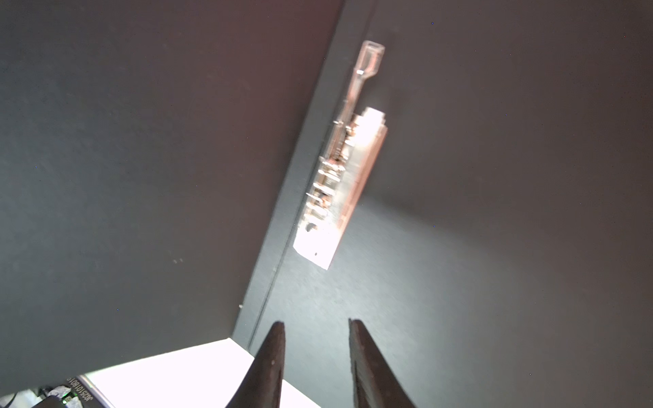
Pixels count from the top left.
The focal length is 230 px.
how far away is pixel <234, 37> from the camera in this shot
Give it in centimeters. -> 10.4 centimeters.
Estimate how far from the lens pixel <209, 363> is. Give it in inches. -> 8.6 inches.
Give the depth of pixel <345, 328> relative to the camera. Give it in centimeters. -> 16.7 centimeters.
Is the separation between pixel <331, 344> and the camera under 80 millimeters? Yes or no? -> No.
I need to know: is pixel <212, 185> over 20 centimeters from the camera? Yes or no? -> No.
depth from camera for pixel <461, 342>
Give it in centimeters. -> 14.3 centimeters.
